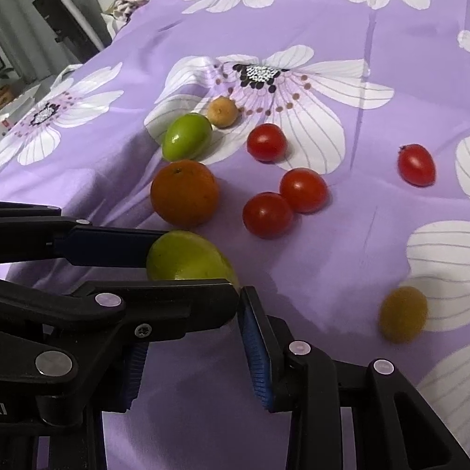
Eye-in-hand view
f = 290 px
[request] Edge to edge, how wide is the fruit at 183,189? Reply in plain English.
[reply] Measured across, the fruit at 183,189 comes to 41 millimeters.
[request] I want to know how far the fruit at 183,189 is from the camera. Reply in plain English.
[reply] Along the camera's viewing axis, the fruit at 183,189 is 163 millimeters out.
